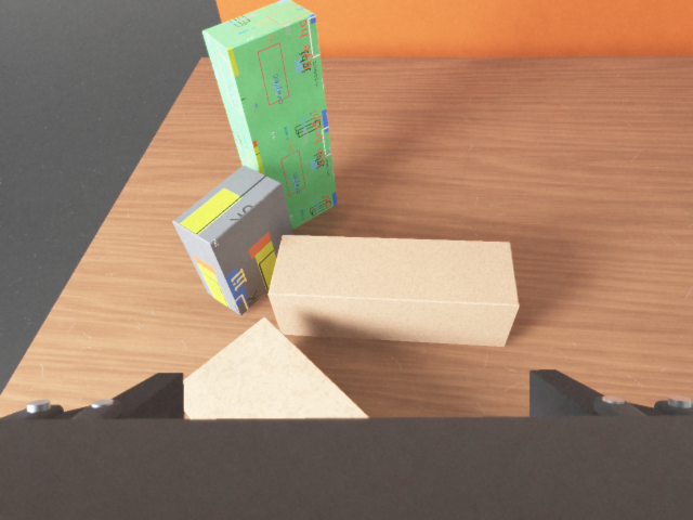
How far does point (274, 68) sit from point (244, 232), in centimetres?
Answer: 11.9 cm
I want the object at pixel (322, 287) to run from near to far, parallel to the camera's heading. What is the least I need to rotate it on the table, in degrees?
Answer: 79 degrees
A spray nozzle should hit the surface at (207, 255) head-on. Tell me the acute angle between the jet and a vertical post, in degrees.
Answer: 90 degrees
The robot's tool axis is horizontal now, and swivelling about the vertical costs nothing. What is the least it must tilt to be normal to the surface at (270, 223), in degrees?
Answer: 0 degrees
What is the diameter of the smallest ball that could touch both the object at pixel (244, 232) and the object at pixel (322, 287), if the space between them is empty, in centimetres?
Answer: 1.0 cm
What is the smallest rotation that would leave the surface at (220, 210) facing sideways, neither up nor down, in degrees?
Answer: 90 degrees
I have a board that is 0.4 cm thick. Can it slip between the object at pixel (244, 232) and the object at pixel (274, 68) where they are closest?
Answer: Yes
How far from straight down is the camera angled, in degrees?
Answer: 39 degrees
